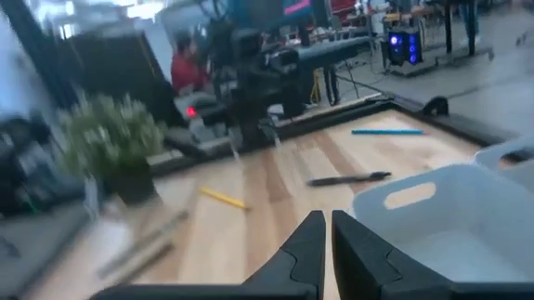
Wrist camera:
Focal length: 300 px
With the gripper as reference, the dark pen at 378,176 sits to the right.
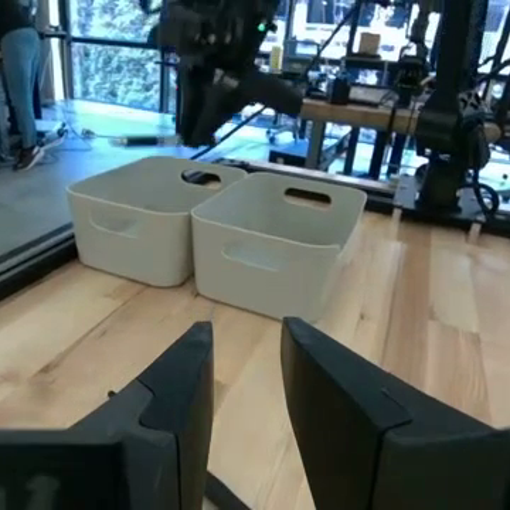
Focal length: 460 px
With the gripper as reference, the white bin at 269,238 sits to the right.
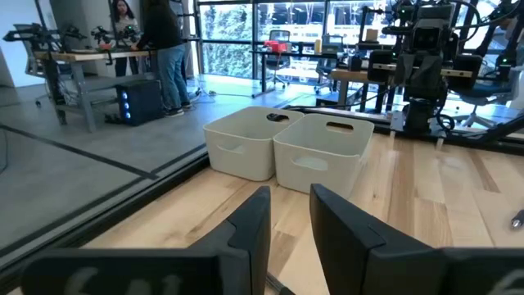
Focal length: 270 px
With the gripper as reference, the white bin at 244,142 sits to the left.
